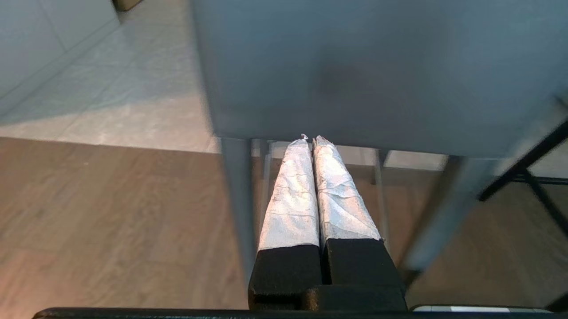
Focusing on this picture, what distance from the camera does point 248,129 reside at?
1.163ft

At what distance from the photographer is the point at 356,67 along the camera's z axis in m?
0.284

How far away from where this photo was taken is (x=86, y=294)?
0.730 m

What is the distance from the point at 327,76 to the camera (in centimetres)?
29.5

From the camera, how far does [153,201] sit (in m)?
0.929

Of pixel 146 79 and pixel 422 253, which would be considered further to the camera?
pixel 146 79

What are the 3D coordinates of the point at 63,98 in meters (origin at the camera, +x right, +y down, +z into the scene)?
(-1.021, -0.298, 1.297)

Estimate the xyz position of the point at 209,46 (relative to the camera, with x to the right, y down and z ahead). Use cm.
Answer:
(-7.5, -11.4, 28.0)

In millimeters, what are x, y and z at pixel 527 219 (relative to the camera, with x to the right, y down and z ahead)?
(761, 177, 889)

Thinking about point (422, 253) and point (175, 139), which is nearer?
point (422, 253)

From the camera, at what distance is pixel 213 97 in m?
0.323

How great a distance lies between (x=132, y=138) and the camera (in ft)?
3.727

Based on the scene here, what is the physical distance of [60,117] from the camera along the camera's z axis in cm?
120.3

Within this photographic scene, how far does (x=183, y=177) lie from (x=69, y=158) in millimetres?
446

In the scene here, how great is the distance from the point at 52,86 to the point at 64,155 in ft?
1.784

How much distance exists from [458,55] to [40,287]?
102.4 centimetres

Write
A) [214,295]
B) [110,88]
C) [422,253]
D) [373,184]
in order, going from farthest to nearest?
1. [110,88]
2. [373,184]
3. [214,295]
4. [422,253]

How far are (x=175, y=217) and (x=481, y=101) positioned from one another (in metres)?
0.843

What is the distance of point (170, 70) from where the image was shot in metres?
1.501

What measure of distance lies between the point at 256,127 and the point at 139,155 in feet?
2.894

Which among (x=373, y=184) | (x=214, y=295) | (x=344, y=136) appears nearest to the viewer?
(x=344, y=136)

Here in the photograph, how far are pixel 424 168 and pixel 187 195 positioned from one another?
84.5 cm

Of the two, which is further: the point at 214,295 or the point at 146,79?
the point at 146,79
